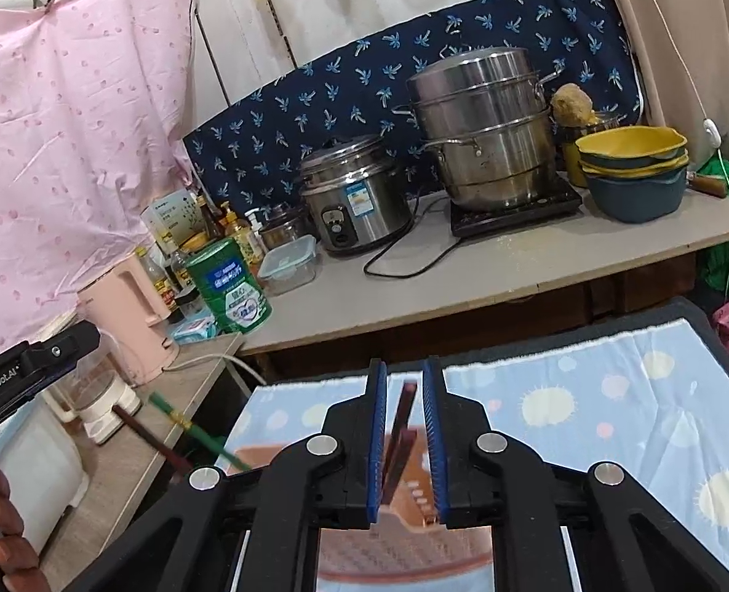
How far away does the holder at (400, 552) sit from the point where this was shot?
Roughly 23.8 centimeters.
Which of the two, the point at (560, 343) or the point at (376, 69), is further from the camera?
The point at (376, 69).
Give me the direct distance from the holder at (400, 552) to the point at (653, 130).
Roughly 84.9 centimeters.
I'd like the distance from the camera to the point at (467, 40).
Roughly 84.0 centimeters.
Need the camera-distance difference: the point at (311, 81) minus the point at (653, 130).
Roughly 41.7 centimeters.
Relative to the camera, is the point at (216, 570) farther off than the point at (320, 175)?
No.
